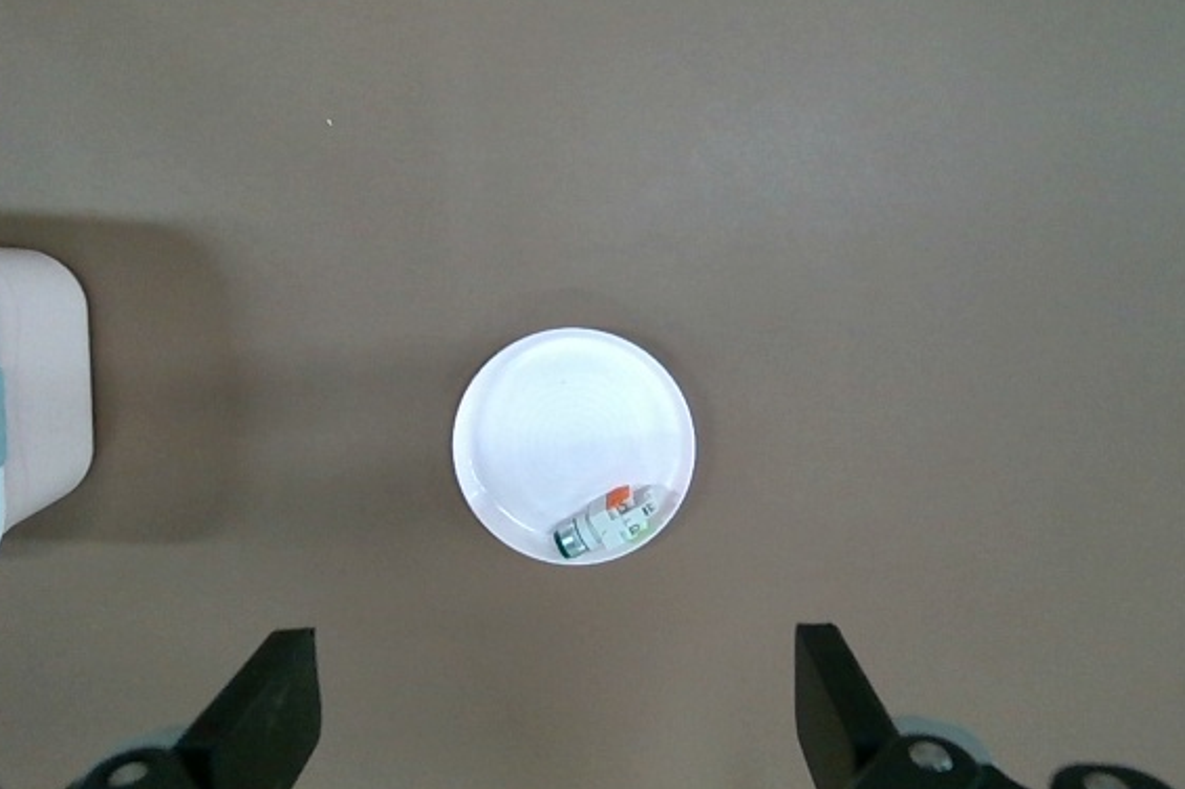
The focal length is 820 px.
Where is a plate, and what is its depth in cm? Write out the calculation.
Position in the image: (571, 416)
Opposite edges: (454, 445), (695, 445)
Size in the image = 695 - 454 = 241 px
Actual size ≈ 18.6 cm
Distance = focal length * actual size / size in the image = 820 * 18.6 / 241 = 63.3 cm
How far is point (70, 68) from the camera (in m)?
0.609
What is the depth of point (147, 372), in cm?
63.7
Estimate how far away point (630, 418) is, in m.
0.628
